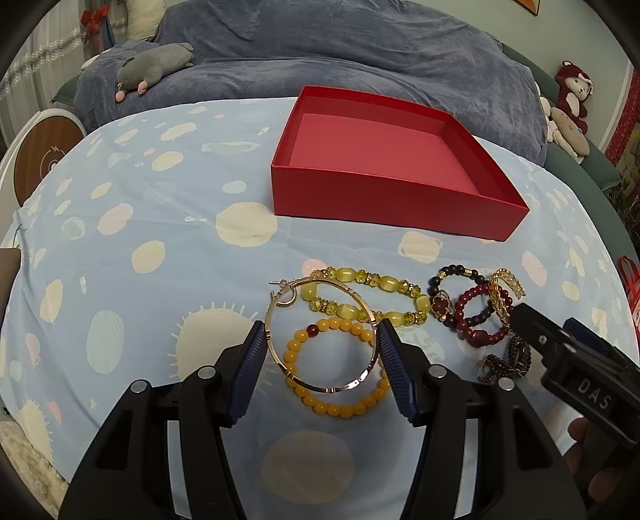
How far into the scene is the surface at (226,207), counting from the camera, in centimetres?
Around 20.3 cm.
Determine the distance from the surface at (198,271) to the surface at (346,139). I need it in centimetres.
Roughly 24.1 cm in a straight line.
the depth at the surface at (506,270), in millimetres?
It's roughly 176 mm from the lens.
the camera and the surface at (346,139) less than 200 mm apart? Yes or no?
No.
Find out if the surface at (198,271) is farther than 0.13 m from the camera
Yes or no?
Yes.
